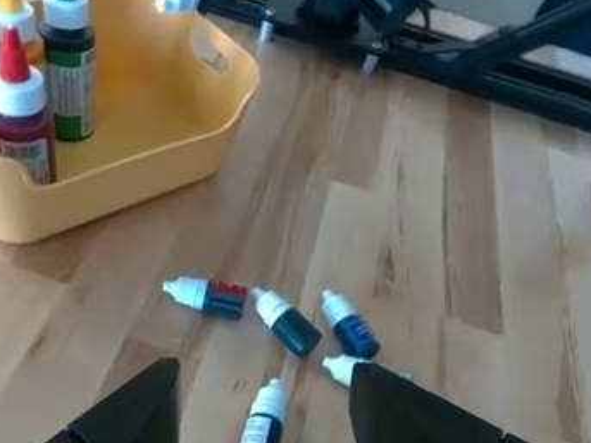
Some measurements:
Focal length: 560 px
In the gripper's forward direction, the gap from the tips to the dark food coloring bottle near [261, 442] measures 13.3cm.
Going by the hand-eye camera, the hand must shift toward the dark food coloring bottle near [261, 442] down.
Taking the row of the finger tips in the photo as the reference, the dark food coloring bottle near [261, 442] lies below it.
